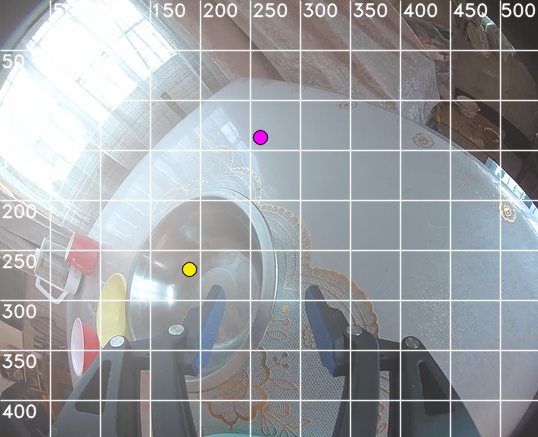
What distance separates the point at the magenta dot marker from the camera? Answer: It's roughly 11 inches from the lens.
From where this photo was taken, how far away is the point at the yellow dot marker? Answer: I'd say 8 inches.
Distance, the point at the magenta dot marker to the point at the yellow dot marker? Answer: That's roughly 8 inches.
